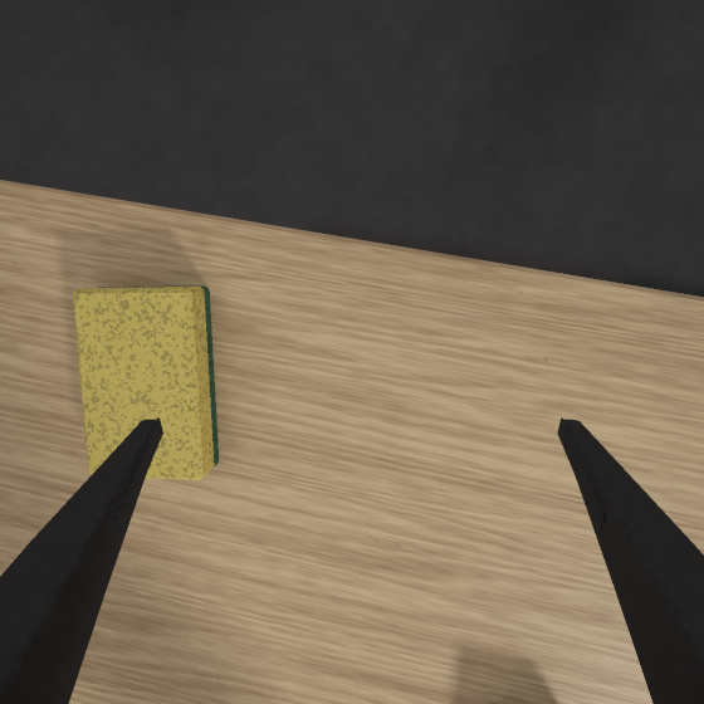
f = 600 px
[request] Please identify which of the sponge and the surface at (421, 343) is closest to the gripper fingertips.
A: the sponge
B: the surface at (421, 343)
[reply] B: the surface at (421, 343)
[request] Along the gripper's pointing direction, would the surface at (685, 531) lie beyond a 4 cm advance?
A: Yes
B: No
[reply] A: Yes
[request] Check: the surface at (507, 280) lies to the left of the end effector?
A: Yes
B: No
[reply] B: No
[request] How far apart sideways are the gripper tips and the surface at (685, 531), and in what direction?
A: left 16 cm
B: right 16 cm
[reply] B: right 16 cm
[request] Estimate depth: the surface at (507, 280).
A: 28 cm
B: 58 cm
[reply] A: 28 cm
